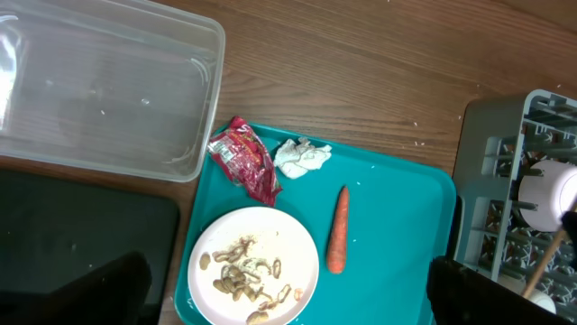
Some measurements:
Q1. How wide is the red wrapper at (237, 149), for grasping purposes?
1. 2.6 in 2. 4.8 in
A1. 1. 2.6 in

